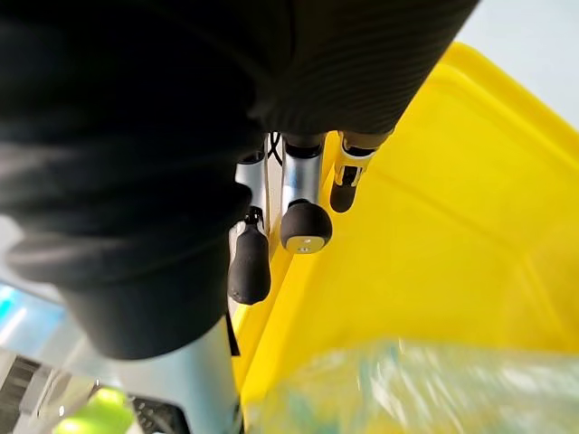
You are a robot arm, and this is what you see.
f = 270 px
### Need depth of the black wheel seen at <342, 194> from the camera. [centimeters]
14.6

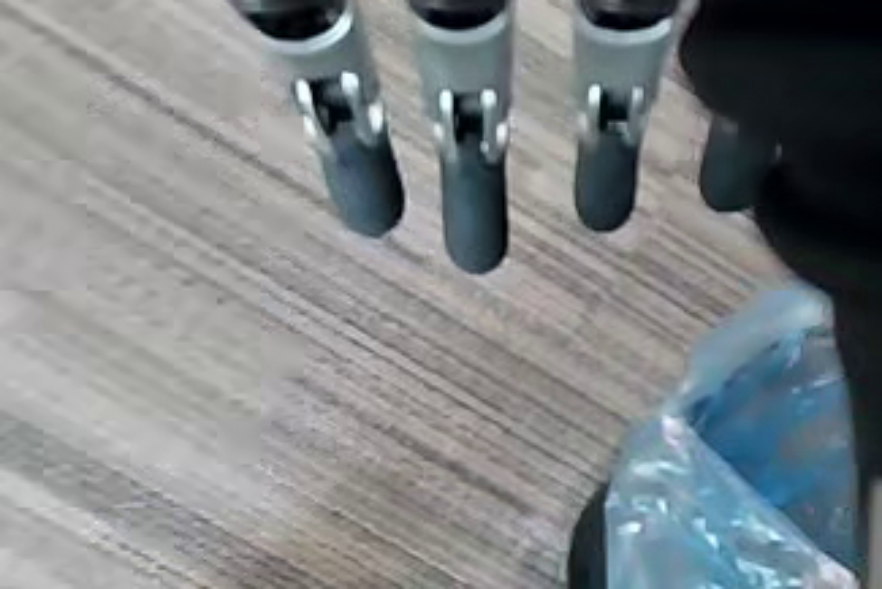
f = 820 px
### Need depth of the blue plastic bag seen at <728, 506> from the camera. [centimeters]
31.9

